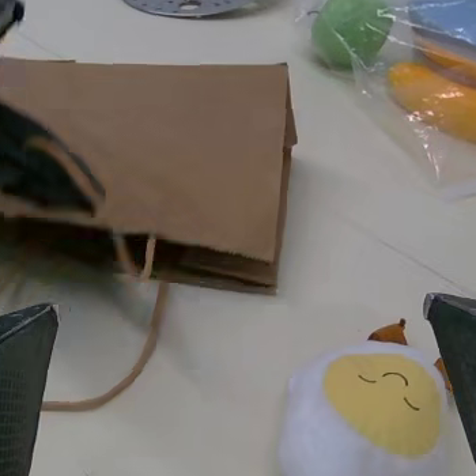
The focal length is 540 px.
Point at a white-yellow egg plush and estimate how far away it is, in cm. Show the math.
Location: (361, 450)
Edges: (280, 443), (442, 446)
Apparent size = √((442 - 280)² + (446 - 443)²) = 162 px
Actual size ≈ 5.8 cm
Distance = focal length × actual size / apparent size = 540 × 5.8 / 162 = 19.3 cm
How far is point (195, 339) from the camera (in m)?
0.28
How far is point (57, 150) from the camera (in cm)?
22.8
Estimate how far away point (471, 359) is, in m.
0.09
